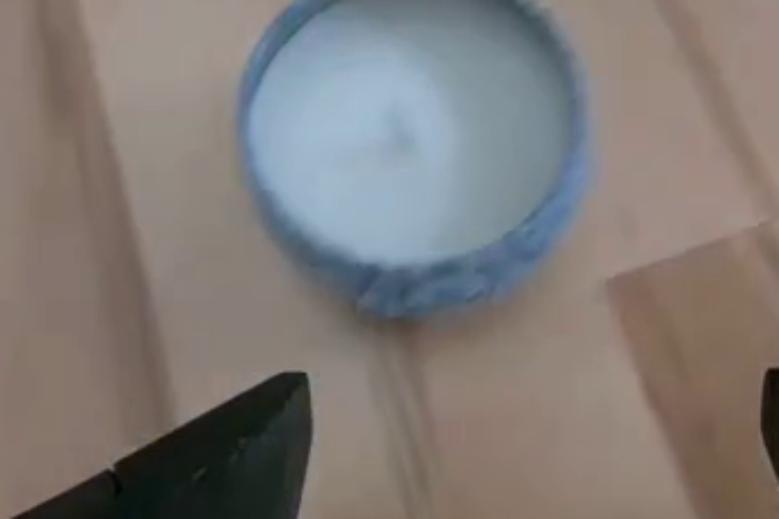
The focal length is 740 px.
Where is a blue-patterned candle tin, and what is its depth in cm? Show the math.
Position in the image: (414, 133)
Endpoints: (242, 162), (588, 112)
Apparent size = √((588 − 242)² + (162 − 112)²) = 350 px
Physical size ≈ 5.9 cm
Distance from the camera = focal length × physical size / apparent size = 740 × 5.9 / 350 = 12.5 cm
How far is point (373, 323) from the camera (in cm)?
15.0
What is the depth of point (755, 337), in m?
0.15
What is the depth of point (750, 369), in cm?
14.8
